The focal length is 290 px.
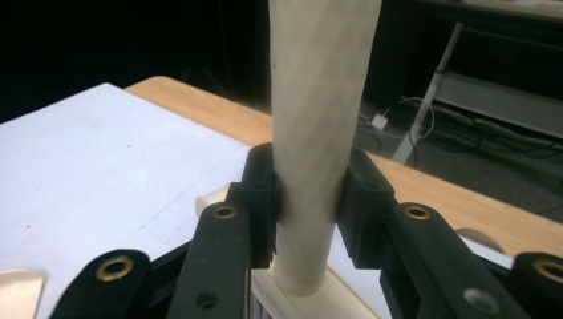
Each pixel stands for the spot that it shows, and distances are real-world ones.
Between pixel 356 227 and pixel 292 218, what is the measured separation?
0.82 inches

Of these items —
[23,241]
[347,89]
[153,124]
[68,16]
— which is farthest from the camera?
[68,16]

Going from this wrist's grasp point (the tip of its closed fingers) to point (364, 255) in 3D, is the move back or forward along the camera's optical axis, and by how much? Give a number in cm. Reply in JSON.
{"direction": "back", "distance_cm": 3.2}

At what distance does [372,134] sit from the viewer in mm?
1558

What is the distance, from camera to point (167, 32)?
3.835 ft

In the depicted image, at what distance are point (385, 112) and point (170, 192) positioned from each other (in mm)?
1483

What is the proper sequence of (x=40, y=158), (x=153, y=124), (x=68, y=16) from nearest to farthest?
(x=40, y=158), (x=153, y=124), (x=68, y=16)

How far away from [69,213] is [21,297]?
0.250ft

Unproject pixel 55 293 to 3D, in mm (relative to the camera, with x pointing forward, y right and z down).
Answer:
(209, -165, 98)

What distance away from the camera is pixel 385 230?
0.075 meters

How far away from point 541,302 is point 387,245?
3.0 cm

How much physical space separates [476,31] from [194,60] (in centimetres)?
121.2

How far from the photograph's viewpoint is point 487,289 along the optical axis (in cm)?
5.0

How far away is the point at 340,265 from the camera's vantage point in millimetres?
238

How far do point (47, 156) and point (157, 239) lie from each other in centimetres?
18.7

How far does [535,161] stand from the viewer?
145.6 cm

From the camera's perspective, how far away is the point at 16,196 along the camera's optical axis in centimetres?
27.6

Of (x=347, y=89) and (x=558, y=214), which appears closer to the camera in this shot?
(x=347, y=89)

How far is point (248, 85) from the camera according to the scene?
141.9cm

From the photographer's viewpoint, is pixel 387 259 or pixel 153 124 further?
pixel 153 124

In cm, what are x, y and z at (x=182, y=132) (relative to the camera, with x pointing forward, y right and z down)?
(36.7, -12.5, -3.4)

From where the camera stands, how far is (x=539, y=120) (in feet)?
4.035

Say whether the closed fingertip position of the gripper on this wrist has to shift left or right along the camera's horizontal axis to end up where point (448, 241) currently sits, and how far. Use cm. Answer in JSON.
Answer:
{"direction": "right", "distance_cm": 2.7}

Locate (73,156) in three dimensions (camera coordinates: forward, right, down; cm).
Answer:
(32.3, -23.4, -0.3)

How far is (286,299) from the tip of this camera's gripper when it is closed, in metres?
0.060

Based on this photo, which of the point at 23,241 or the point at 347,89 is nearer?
the point at 347,89

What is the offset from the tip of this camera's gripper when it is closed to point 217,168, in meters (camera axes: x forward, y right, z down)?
(0.208, -0.080, 0.003)
